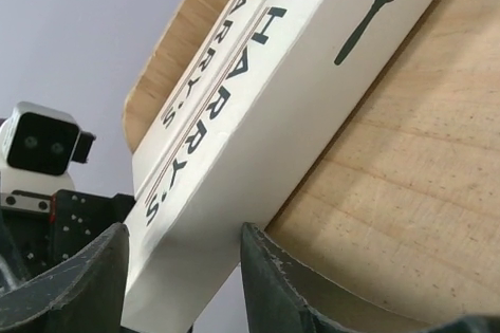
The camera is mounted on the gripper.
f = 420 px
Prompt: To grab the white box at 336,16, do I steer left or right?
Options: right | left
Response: right

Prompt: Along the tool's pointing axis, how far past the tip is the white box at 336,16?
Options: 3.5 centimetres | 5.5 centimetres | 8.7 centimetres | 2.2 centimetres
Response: 3.5 centimetres

